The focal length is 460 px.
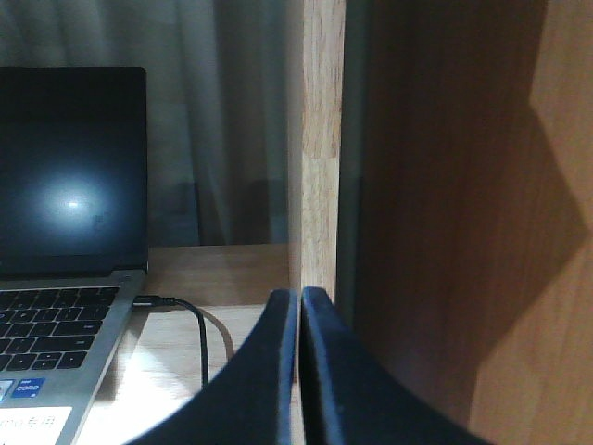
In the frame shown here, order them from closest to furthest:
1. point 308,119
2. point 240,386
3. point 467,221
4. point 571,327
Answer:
point 240,386 < point 308,119 < point 571,327 < point 467,221

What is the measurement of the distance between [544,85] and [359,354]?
11.37 inches

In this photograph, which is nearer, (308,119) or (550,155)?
(308,119)

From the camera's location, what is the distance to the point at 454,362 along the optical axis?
0.44m

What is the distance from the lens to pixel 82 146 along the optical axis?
1.557 ft

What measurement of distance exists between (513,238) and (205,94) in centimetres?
42.6

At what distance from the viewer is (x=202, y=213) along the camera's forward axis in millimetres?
669

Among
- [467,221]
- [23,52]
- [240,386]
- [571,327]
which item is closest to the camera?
[240,386]

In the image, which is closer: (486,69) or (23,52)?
(486,69)

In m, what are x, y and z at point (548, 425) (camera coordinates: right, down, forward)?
(0.175, 0.152, 0.318)

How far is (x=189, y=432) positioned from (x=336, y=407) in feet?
0.07

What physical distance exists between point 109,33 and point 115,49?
1.9 centimetres

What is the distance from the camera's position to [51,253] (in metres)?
0.46

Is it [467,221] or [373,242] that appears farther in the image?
[373,242]

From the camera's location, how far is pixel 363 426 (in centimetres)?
5.9

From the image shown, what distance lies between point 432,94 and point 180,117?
1.088 ft

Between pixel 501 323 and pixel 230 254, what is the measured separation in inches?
11.77

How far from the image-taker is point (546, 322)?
12.34 inches

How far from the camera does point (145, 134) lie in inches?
19.19

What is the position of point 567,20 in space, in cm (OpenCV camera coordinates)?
(16.4, -11.3, 27.8)

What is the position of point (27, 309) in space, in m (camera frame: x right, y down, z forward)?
(-0.233, 0.089, 0.398)

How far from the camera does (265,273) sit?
0.49 m

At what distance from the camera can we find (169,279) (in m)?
0.48
